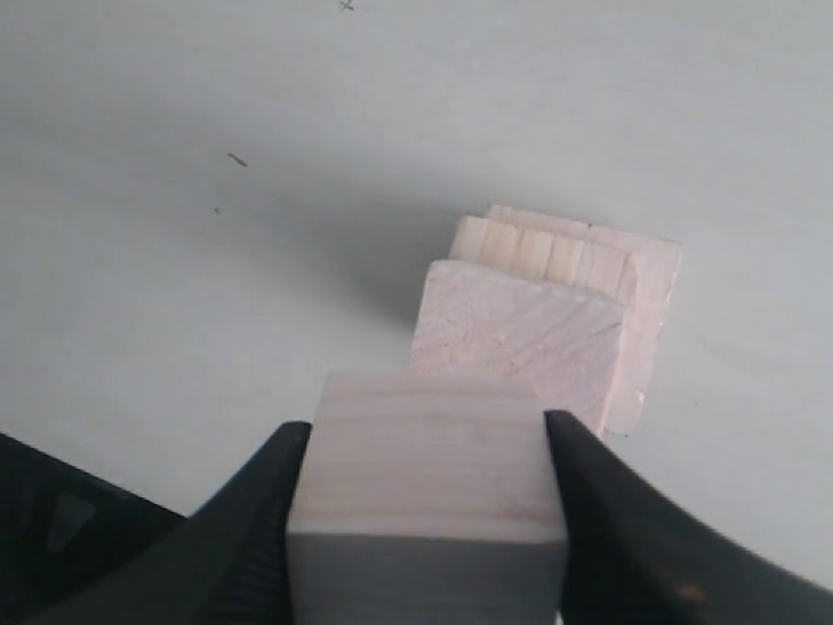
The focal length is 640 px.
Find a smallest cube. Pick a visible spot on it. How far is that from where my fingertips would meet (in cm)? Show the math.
Where the fingertips would meet: at (422, 467), depth ≈ 12.0 cm
Smallest cube: at (426, 520), depth ≈ 9.7 cm
Forward = object depth - fingertip depth = 9.7 - 12.0 = -2.3 cm
Right of the fingertips ≈ 0.0 cm
Down from the fingertips ≈ 0.1 cm
Distance = √(forward² + right² + down²) = √((-2.3)² + 0.0² + 0.1²) = 2.3 cm
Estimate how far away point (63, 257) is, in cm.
41.3
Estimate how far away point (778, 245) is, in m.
0.316
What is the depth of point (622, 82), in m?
0.330
